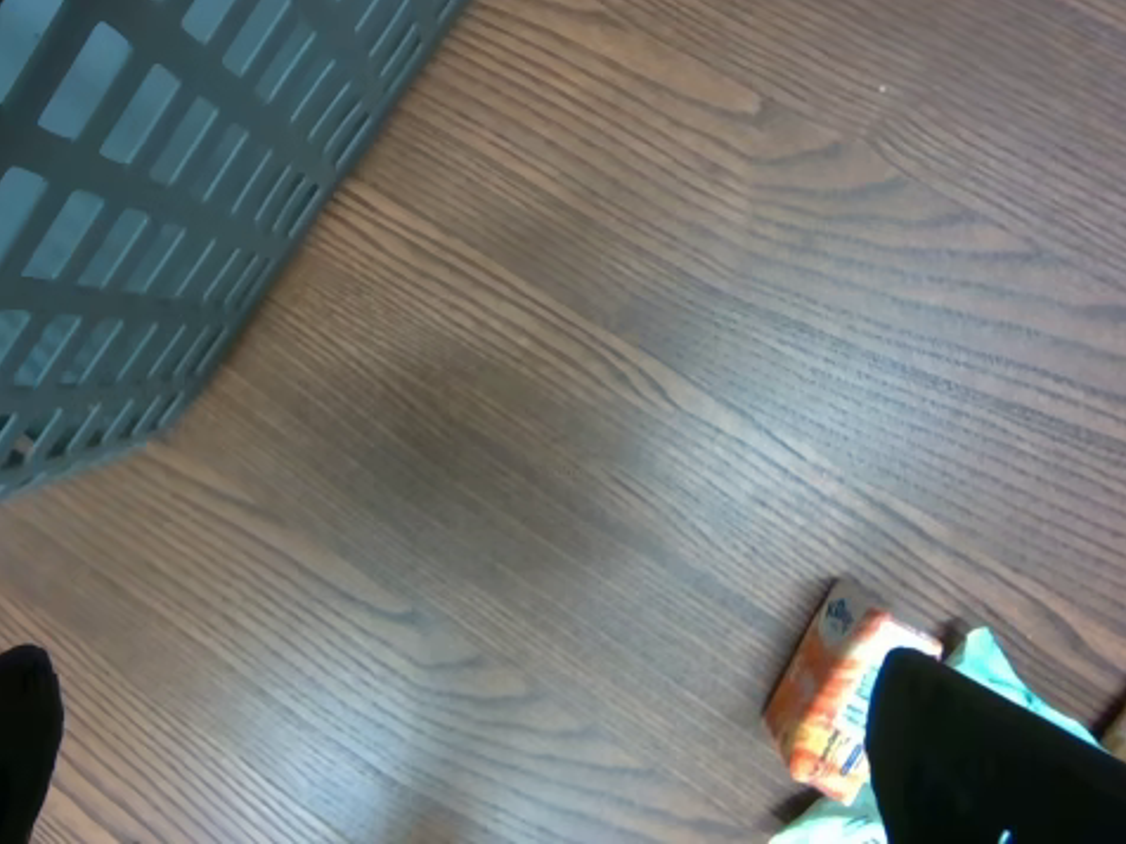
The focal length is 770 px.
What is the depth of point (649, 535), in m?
0.35
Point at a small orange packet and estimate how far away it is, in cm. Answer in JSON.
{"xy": [819, 700], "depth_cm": 29.8}
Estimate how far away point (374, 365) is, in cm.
37.3
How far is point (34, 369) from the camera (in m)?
0.23
